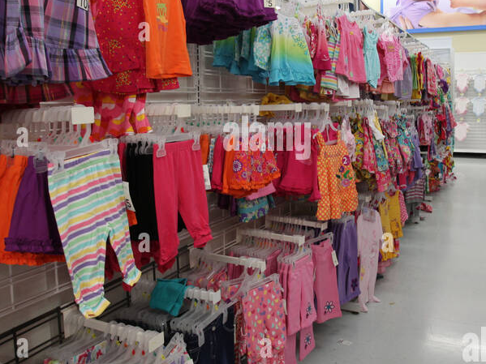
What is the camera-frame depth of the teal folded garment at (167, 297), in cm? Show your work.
Edge pixels: (172, 278), (172, 316)
Real size across the view ≈ 19.7 cm
Apparent size = 316 − 278 = 38 px
Focal length ≈ 480 px
Depth = focal length × real size ÷ apparent size = 480 × 19.7 ÷ 38 = 248.8 cm
